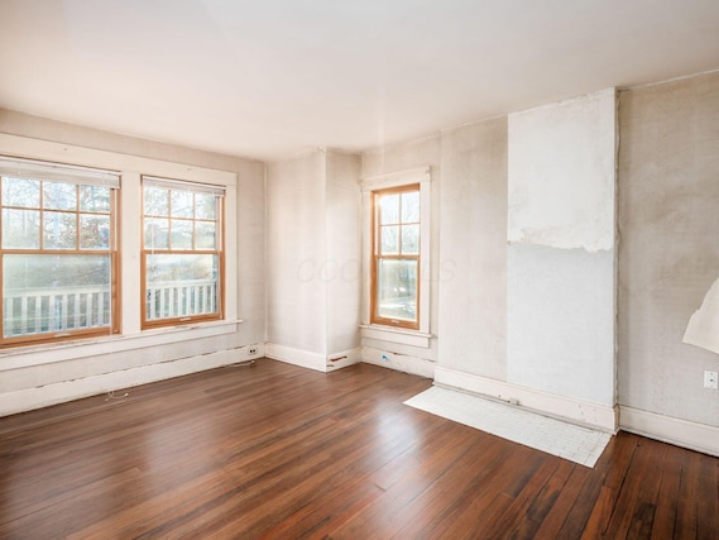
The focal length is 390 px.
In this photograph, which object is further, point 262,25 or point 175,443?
point 175,443

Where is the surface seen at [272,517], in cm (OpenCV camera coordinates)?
(-46, 133, 209)

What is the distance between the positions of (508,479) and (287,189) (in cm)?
411

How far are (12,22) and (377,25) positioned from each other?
202 cm

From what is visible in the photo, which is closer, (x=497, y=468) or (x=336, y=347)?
(x=497, y=468)

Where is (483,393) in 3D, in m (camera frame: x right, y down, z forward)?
(1.21, 1.20, 3.70)

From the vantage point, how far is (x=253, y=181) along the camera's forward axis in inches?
208

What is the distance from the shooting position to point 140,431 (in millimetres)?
3143

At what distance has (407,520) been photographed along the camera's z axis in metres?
2.04

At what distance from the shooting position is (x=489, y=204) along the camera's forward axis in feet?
12.1

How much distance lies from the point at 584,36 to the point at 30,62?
11.7 ft

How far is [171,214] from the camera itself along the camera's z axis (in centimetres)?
459

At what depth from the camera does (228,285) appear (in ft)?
16.5

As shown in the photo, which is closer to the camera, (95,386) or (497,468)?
(497,468)

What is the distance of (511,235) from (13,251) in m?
4.51

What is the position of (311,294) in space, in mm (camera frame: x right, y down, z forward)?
(-593, 299, 4858)

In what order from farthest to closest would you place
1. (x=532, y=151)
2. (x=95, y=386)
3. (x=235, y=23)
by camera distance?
1. (x=95, y=386)
2. (x=532, y=151)
3. (x=235, y=23)

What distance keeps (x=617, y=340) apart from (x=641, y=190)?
1190 mm

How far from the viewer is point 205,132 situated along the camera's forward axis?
161 inches

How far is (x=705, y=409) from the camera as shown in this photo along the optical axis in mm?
2644

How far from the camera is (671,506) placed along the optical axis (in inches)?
82.6

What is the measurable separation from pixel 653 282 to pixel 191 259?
186 inches

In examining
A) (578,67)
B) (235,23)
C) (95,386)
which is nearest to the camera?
(235,23)
